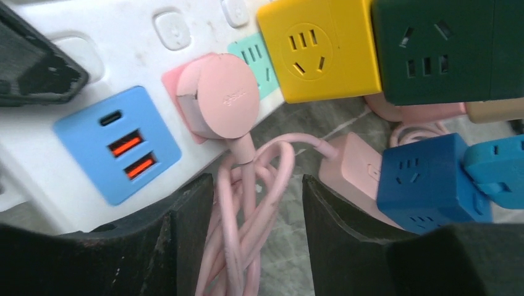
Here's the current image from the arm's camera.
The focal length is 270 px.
Which direction in the camera image, left or right, would you advise sending the gripper so it ends up farther from the blue USB module at pixel 117,145? Answer: Right.
If the image were rotated 90 degrees clockwise, would the white power strip at pixel 123,37 be below or above the round pink plug at pixel 217,95? Answer: Above.
With y pointing up, when moving the mouse from the blue USB module at pixel 117,145 to the round pink plug at pixel 217,95, is the vertical offset positive or negative? Answer: Positive.
If the round pink plug at pixel 217,95 had been mistakenly moved to exactly where the white power strip at pixel 123,37 is, which way would it need to go back in the image, left or right? Answer: Right.
